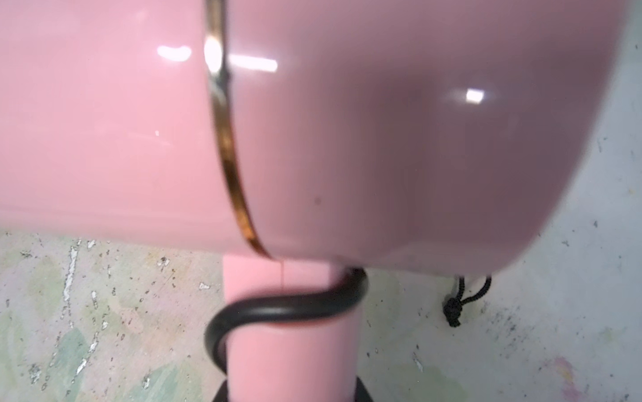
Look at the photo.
Between the spot at (586, 316) and the spot at (19, 87), the one closer to the camera is the spot at (19, 87).
The depth of the spot at (611, 200) is 27.7 cm.
In this image, the depth of the spot at (156, 301) is roughly 18.5 cm.
The z-distance from the camera to the spot at (626, 88) is 31.8 cm.
The spot at (115, 97) sits 4.6 cm from the camera.
